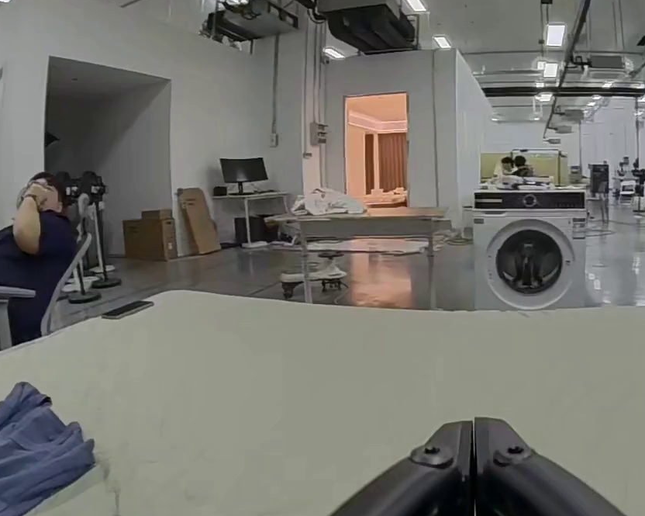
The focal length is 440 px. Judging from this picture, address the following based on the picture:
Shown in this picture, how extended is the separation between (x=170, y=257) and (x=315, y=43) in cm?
418.7

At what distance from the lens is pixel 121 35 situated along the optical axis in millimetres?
4843

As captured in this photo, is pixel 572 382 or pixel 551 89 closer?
pixel 572 382

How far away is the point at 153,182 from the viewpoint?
5967mm

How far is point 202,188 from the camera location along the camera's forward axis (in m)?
6.361

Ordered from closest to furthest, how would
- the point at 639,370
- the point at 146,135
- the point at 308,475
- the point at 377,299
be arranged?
the point at 308,475 → the point at 639,370 → the point at 377,299 → the point at 146,135

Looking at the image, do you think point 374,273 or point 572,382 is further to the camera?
point 374,273

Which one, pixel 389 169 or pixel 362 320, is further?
pixel 389 169

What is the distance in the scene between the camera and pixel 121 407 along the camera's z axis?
724 mm

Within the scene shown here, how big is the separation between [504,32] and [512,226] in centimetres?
758.5

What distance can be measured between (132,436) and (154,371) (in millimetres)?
247

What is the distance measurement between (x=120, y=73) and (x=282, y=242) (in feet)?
10.978

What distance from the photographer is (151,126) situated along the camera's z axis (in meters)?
5.857

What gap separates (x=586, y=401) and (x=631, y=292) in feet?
10.166

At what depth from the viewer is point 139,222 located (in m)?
5.926

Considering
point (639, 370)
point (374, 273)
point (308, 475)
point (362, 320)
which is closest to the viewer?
point (308, 475)

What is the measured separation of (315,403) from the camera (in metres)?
0.713

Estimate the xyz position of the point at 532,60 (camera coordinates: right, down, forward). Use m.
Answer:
(4.007, -4.044, 7.520)

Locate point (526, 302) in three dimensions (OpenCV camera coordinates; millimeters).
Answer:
(1051, 244, 2116)

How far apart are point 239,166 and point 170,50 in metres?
1.962

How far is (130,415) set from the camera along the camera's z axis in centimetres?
69.6

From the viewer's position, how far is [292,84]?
7071mm

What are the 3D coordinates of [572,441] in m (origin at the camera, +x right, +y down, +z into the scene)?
(0.310, 0.252, 0.483)
